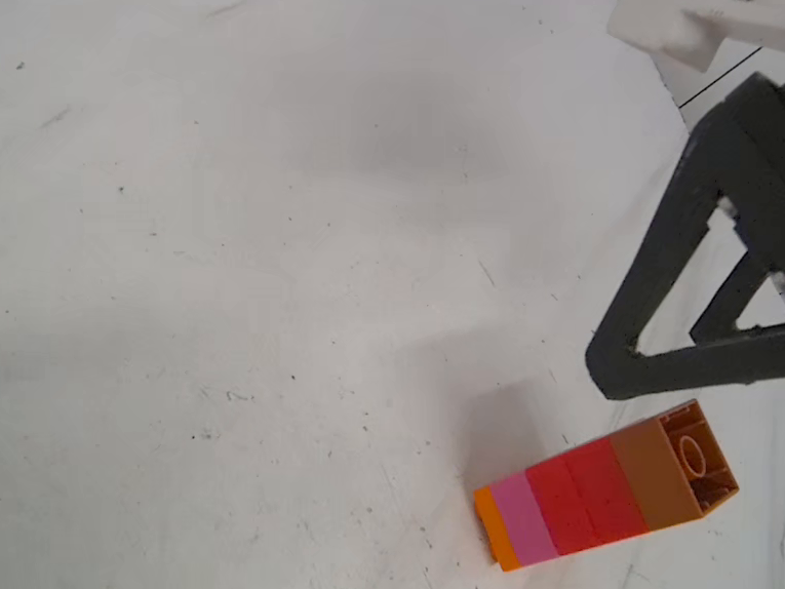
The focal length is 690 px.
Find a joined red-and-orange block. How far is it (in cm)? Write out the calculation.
Pixel: (644, 478)
Edges: (489, 541), (719, 450)
Size in the image = sqrt((719 - 489)**2 + (541 - 450)**2) = 247 px
True size ~ 8.9 cm
Distance = focal length * true size / size in the image = 690 * 8.9 / 247 = 24.9 cm
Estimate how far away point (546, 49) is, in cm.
51.8
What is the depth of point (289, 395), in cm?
25.2
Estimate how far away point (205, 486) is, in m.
0.218
